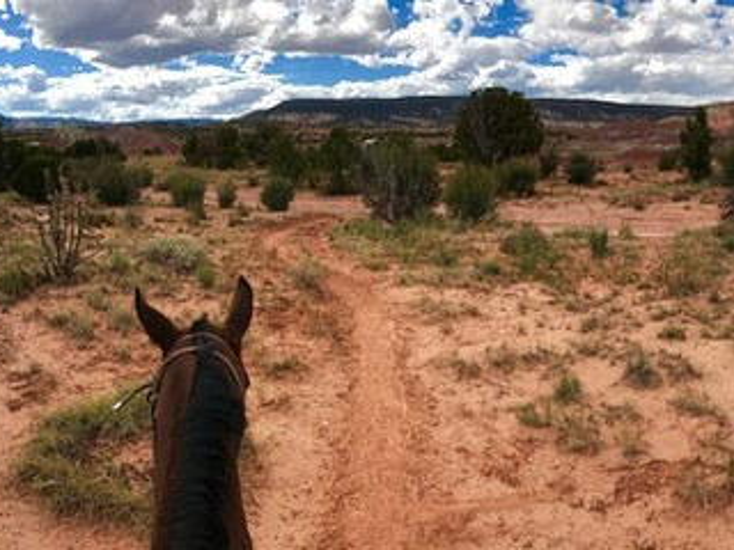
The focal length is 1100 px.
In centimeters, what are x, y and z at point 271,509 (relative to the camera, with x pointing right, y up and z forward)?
(-69, -176, 837)

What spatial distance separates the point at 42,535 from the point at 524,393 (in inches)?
182

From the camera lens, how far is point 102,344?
12043 millimetres

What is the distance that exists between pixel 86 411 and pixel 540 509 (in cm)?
391

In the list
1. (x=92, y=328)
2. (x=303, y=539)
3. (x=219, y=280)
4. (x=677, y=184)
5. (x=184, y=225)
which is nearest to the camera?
(x=303, y=539)

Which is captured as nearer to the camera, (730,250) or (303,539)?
(303,539)

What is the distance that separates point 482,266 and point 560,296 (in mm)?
2302

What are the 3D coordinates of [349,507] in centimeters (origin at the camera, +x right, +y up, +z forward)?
(-11, -175, 837)

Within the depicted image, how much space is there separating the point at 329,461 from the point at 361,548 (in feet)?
5.05

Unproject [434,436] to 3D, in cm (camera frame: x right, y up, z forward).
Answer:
(61, -141, 960)

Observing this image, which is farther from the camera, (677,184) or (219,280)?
(677,184)

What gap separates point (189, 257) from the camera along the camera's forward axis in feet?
55.8

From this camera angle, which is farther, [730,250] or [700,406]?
[730,250]

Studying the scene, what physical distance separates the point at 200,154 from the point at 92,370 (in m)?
46.2

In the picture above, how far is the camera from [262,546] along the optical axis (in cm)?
793

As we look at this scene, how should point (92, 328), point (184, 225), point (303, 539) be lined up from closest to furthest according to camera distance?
point (303, 539) < point (92, 328) < point (184, 225)

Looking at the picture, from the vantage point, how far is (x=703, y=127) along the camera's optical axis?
42.5m

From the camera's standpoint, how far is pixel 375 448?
31.0 feet

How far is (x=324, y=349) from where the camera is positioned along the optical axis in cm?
1237

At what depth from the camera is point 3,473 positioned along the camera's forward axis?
8768mm

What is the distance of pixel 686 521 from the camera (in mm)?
7763

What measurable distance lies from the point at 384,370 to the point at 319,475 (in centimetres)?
279

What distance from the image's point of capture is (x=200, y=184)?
31.3 meters
